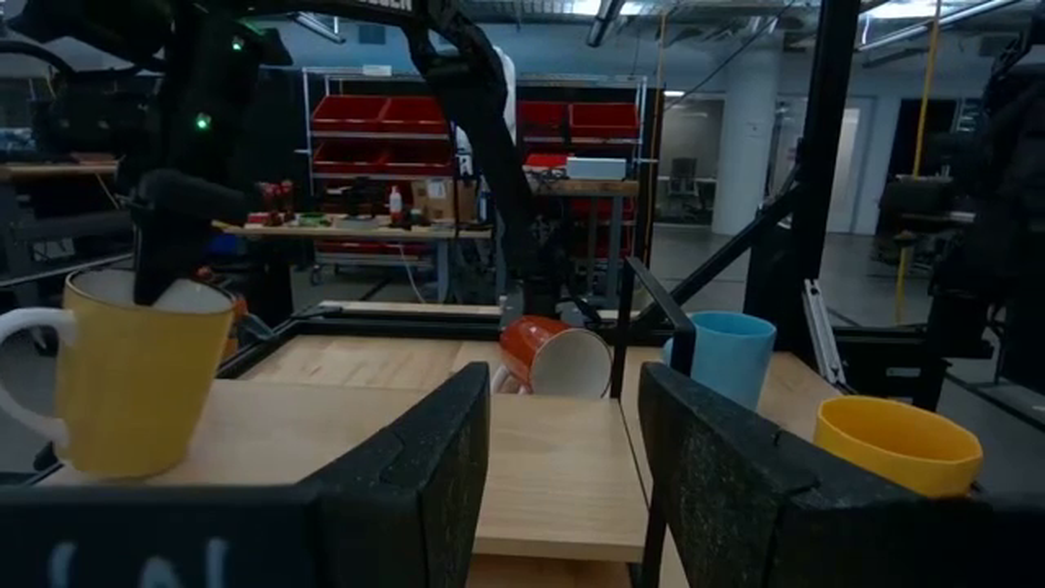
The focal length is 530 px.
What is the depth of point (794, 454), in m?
0.067
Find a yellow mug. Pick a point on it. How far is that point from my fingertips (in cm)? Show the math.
Where the fingertips would meet: pixel (575, 392), depth ≈ 11.0 cm
Yellow mug: pixel (139, 351), depth ≈ 31.6 cm
Forward = object depth - fingertip depth = 31.6 - 11.0 = 20.6 cm
Right of the fingertips ≈ -24.3 cm
Down from the fingertips ≈ 1.2 cm
Straight-line distance = √(forward² + right² + down²) = √(20.6² + (-24.3)² + 1.2²) = 31.9 cm
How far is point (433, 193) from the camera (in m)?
3.409
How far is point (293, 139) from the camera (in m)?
3.958
